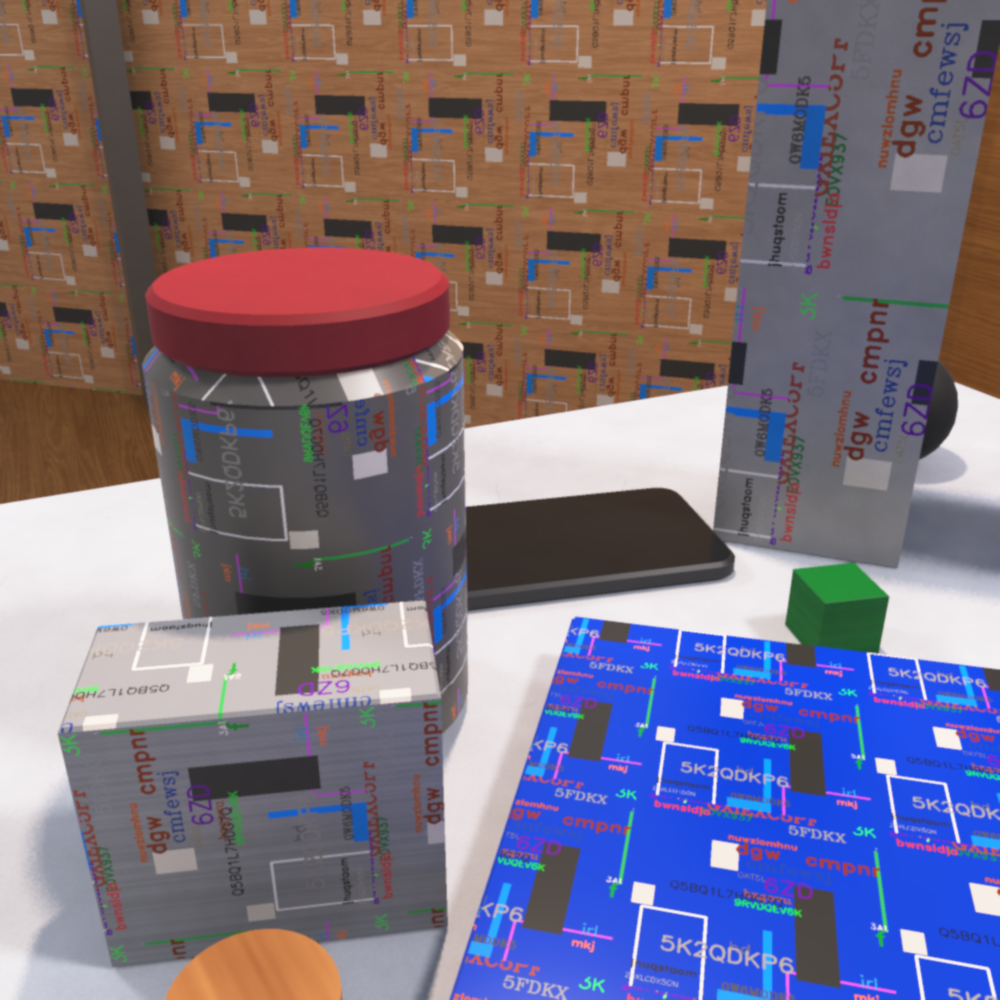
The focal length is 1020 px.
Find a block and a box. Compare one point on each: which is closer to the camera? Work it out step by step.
Block: pixel (836, 608), depth ≈ 33.3 cm
Box: pixel (260, 777), depth ≈ 21.5 cm
Comparison: 21.5 < 33.3
Closer: box
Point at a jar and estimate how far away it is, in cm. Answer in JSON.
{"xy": [313, 438], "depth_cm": 23.8}
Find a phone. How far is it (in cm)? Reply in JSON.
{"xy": [588, 547], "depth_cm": 39.7}
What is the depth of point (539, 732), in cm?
28.2
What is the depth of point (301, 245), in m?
2.955
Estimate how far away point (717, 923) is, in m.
0.222
